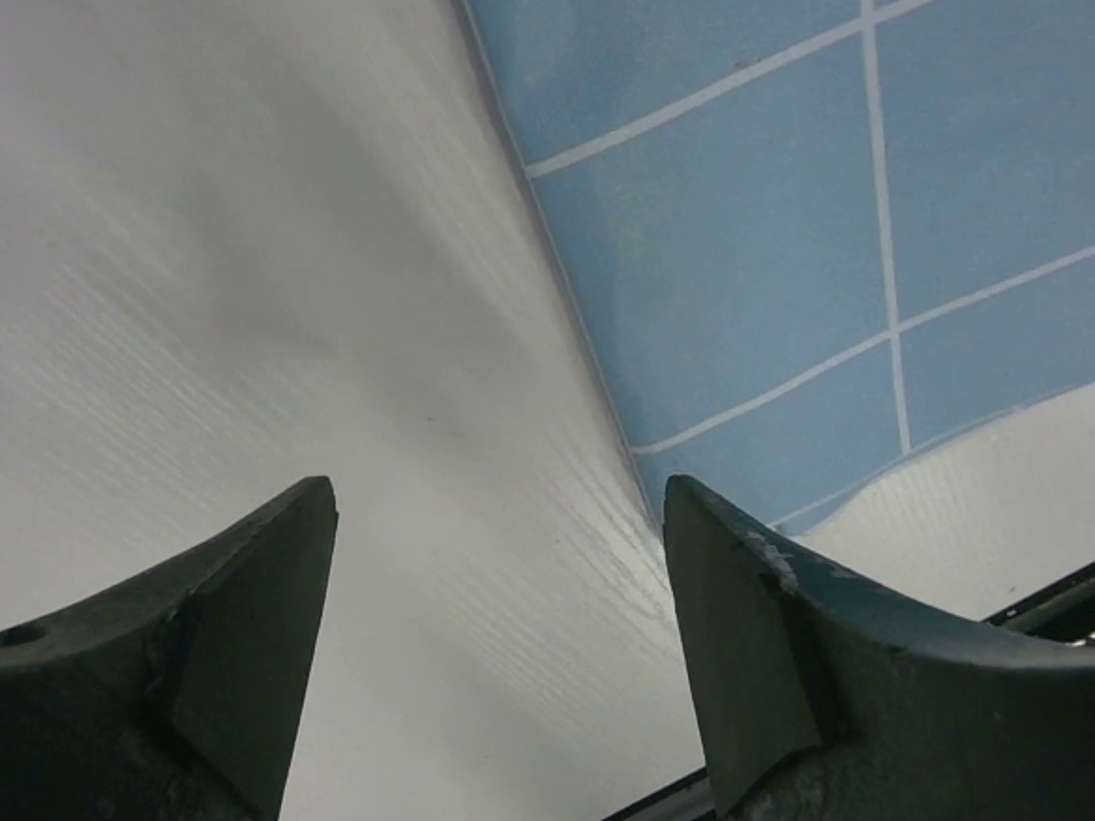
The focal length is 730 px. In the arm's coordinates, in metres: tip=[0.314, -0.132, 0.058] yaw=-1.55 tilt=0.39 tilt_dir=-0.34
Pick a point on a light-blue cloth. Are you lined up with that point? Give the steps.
Light-blue cloth: pixel (809, 160)
Spot straight below the gripper: (469, 382)
Offset right in the image ~ 0.082 m
Offset up in the image ~ 0.053 m
Image right, in the arm's axes = (cos(yaw), sin(yaw)) = (cos(-1.55), sin(-1.55)) = (0.021, -1.000)
Image up, in the arm's axes = (-sin(yaw), cos(yaw)) = (1.000, 0.021)
Move = offset right * image right + offset up * image up = 0.082 * (0.021, -1.000) + 0.053 * (1.000, 0.021) = (0.055, -0.081) m
Goal = tip + move = (0.314, -0.132) + (0.055, -0.081) = (0.369, -0.213) m
Distance to move = sqrt(0.055**2 + (-0.081)**2) = 0.098 m
Lined up (within 0.02 m)? 0.098 >= 0.02, so no
